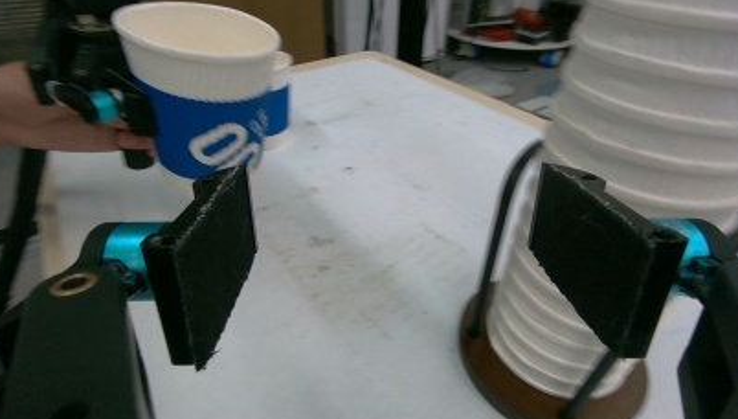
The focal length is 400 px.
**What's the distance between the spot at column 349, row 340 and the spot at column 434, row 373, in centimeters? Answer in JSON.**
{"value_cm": 5.5}

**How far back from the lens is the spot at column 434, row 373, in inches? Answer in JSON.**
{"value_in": 9.3}

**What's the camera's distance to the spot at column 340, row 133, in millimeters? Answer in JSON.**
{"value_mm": 486}

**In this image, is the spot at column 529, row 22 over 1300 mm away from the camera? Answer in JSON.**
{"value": true}

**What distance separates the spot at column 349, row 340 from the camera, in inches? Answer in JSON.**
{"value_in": 10.0}

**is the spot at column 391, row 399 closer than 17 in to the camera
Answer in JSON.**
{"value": true}

